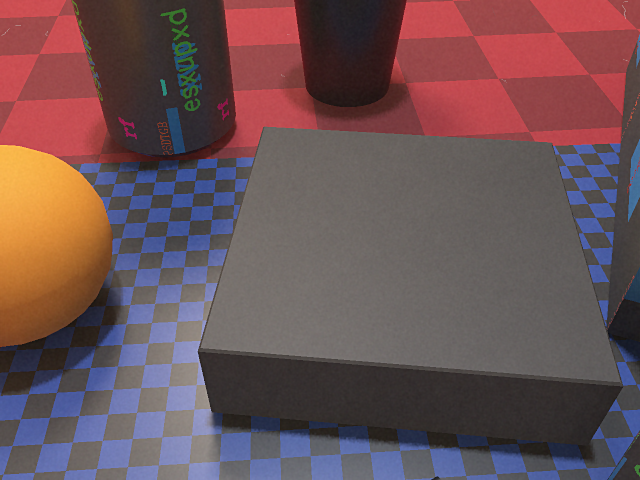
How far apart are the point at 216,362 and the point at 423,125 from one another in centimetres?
20.0

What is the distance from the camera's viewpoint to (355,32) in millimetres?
317

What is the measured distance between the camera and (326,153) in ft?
0.846

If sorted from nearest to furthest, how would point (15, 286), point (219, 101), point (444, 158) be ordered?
point (15, 286), point (444, 158), point (219, 101)

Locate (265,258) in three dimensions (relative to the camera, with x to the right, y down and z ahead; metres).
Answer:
(-0.019, 0.006, 0.214)

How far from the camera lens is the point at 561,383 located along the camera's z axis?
18.0cm

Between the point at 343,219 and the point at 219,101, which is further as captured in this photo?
the point at 219,101

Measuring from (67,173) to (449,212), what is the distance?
137 mm

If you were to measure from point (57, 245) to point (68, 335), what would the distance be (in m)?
0.050

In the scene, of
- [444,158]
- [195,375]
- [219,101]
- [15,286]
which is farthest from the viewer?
[219,101]

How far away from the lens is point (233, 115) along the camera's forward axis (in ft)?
1.070

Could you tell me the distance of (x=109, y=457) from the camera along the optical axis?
200 mm

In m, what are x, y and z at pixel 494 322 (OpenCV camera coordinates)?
(0.054, 0.026, 0.194)

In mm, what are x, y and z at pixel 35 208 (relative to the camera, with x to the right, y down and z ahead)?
(-90, -10, 198)

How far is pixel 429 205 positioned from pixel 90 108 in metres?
0.217

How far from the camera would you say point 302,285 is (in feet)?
0.673

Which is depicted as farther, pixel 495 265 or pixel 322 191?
pixel 322 191

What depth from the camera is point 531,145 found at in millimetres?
262

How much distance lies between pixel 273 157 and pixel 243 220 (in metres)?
0.040

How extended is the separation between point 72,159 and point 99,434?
0.533 ft

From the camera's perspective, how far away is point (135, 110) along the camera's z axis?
0.956 ft

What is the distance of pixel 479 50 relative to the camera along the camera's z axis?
15.82 inches
